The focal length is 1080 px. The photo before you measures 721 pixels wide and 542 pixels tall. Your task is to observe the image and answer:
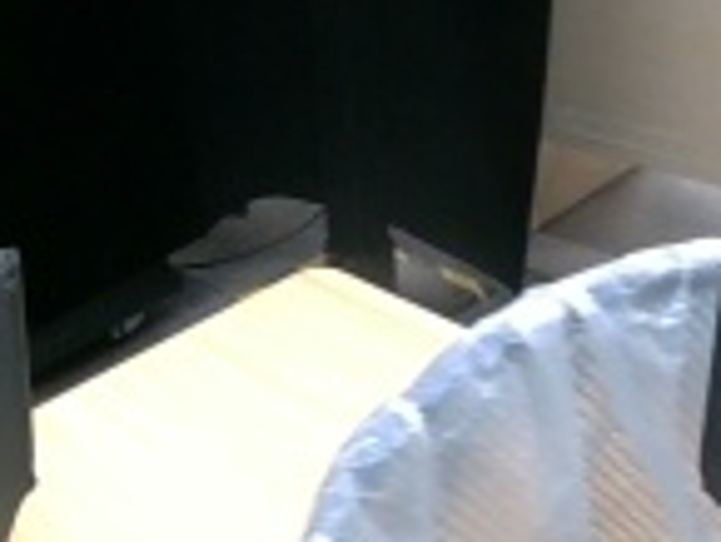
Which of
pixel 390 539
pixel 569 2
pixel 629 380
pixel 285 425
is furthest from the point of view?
pixel 569 2

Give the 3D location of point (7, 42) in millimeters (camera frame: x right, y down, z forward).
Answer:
(-505, -327, 1502)

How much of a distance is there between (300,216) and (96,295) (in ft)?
1.722

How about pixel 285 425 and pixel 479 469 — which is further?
pixel 285 425

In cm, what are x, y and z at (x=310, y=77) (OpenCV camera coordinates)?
(-9.2, -34.6, 192.3)

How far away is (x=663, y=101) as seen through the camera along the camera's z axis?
1.861m

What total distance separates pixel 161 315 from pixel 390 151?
519 mm

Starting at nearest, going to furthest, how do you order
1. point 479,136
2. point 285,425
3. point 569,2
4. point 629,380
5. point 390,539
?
1. point 390,539
2. point 629,380
3. point 285,425
4. point 479,136
5. point 569,2

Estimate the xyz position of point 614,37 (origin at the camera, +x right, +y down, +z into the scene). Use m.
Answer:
(0.428, -0.400, 1.877)

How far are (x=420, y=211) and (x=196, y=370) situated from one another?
1.195 meters

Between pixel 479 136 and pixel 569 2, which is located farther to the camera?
pixel 569 2

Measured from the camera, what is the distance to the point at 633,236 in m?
2.174

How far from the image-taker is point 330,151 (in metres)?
1.910

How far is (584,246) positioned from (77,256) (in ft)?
3.236

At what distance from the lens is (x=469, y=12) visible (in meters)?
1.595

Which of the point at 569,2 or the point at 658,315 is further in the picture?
the point at 569,2

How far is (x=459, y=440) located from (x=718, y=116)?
1695mm

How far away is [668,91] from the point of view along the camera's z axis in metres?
1.840

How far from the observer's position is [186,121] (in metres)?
1.810

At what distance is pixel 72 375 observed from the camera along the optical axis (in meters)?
1.840

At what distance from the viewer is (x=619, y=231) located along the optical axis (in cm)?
219.2

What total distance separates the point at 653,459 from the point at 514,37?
1368 millimetres

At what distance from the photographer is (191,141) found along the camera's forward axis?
183.2cm
